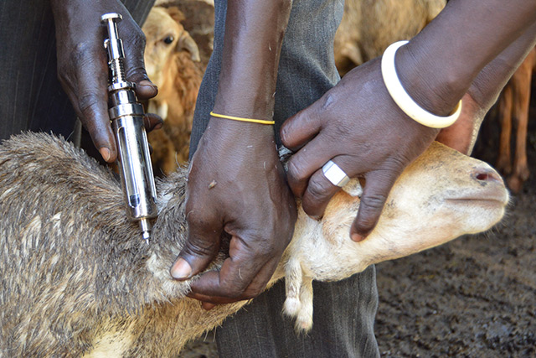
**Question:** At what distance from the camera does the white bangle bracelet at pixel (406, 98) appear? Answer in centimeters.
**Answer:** 71.6 centimeters

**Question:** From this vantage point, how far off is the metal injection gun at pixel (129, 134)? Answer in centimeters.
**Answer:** 81.9 centimeters

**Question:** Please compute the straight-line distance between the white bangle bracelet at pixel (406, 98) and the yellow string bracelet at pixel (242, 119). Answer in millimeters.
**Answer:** 136 millimeters

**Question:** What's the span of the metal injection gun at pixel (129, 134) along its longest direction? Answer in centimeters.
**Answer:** 21.7 centimeters

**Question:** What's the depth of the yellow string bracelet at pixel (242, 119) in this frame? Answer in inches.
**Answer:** 29.0 inches

